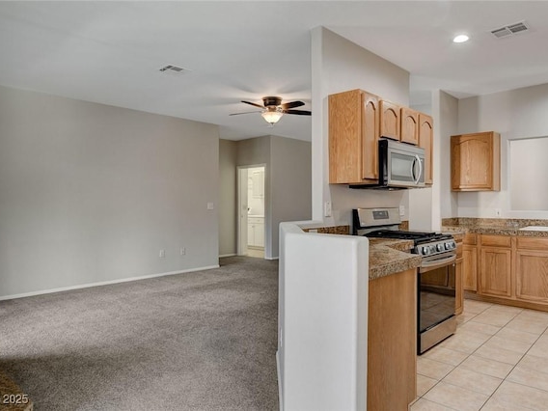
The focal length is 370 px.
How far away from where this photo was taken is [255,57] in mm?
3712

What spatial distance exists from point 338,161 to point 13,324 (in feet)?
11.5

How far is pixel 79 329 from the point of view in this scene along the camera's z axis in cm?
354

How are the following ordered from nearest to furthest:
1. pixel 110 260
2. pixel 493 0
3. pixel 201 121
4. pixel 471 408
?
1. pixel 471 408
2. pixel 493 0
3. pixel 110 260
4. pixel 201 121

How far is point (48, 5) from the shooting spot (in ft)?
9.14

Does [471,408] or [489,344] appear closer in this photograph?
[471,408]

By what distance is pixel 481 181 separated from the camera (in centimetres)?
472

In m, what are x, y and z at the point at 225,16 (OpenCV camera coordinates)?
(-0.38, -1.46, 2.89)

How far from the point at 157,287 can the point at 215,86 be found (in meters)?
2.88

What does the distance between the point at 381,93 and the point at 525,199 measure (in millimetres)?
2657

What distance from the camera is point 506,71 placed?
4.06 metres

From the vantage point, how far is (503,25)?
9.84 feet

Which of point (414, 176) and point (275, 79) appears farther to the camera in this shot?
point (275, 79)

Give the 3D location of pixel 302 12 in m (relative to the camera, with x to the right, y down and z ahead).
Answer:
(0.21, -1.45, 2.78)

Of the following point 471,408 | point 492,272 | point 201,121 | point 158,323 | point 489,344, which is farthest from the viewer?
point 201,121

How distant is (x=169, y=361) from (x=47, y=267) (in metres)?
3.11

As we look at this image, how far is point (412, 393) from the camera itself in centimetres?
206

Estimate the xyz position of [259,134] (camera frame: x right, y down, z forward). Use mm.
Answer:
(-314, -1503, 7869)

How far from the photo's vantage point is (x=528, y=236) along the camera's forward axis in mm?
4055

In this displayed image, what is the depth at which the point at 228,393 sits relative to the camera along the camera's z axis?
91.6 inches

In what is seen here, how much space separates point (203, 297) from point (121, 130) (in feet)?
9.46

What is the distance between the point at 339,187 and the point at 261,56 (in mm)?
1541

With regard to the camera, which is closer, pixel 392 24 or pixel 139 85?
pixel 392 24
